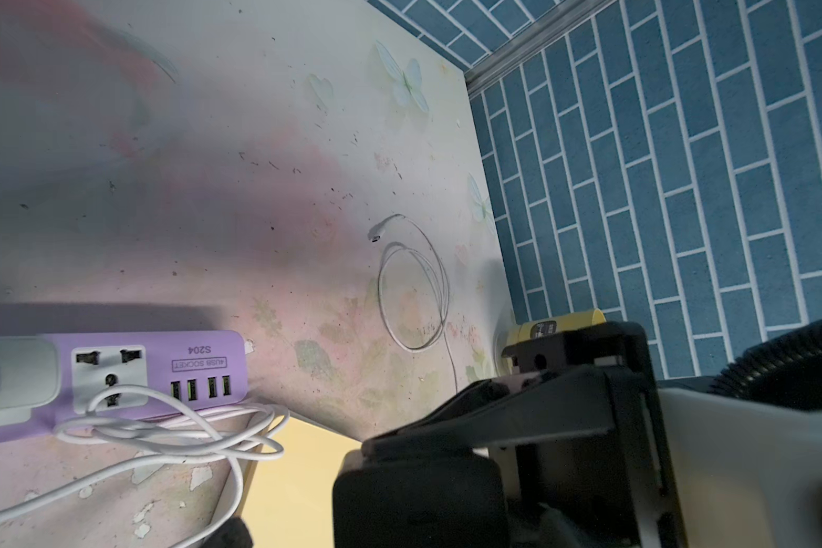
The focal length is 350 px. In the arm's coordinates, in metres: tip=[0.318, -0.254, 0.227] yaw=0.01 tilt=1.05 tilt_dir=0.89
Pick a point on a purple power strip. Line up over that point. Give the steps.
Purple power strip: at (228, 363)
Going straight down, the gripper lands at: (394, 518)
Offset right in the picture ≈ 0.028 m, ignoring height (the point only appears left of the landing spot because of the viewpoint)
Offset up in the picture ≈ 0.060 m
Picture right, in the arm's axes = (cos(yaw), sin(yaw)) = (cos(0.01), sin(0.01)) = (1.000, 0.010)
Picture up, in the arm's axes = (-sin(yaw), cos(yaw)) = (-0.010, 1.000)
Move = offset right × picture right + offset up × picture up = 0.028 × (1.000, 0.010) + 0.060 × (-0.010, 1.000) = (0.027, 0.060) m
Goal = tip + move = (0.318, -0.254) + (0.027, 0.060) = (0.345, -0.194) m
Length of the move = √(0.027² + 0.060²) = 0.066 m
Already lined up (within 0.02 m)? 0.066 ≥ 0.02, so no
